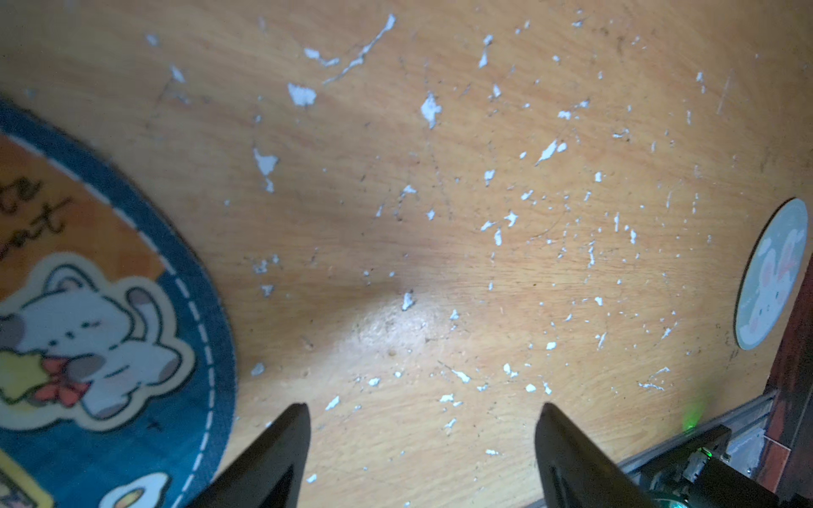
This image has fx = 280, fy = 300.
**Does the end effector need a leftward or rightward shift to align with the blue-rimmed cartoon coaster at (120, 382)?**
Compared with the jaws, the blue-rimmed cartoon coaster at (120, 382) is off to the left.

